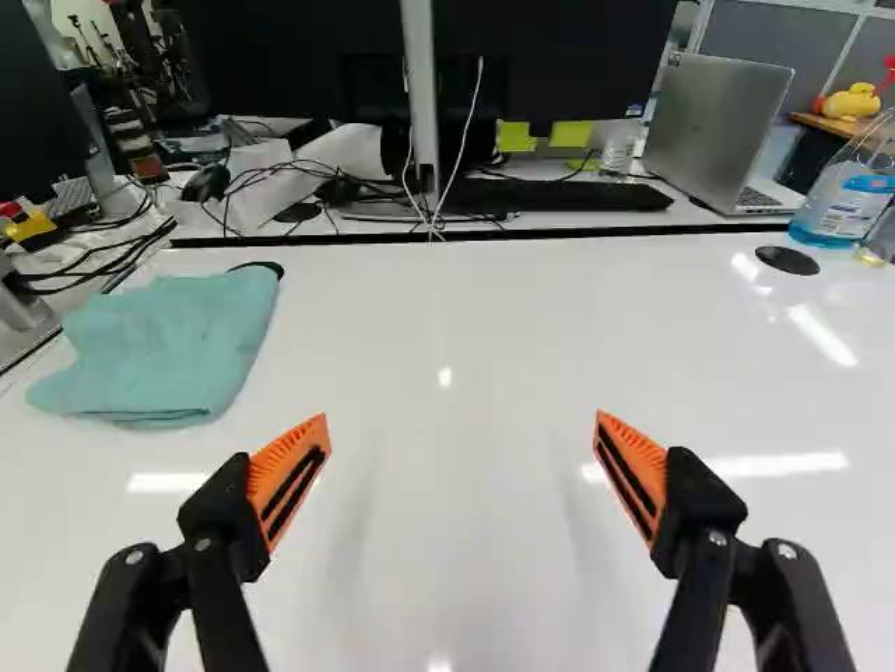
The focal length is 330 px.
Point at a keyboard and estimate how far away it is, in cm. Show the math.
Pixel: (473, 195)
Opposite edges: (448, 196), (667, 196)
Size in pixels = 667 − 448 = 219 px
Real size ≈ 42.4 cm
Distance = focal length × real size ÷ size in pixels = 330 × 42.4 ÷ 219 = 63.9 cm
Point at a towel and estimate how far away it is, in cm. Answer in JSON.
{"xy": [165, 349], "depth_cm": 34.1}
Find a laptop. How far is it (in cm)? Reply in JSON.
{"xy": [719, 104], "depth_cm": 58.5}
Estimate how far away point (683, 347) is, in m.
0.377
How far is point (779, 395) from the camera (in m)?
0.330
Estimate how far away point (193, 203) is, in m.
0.544
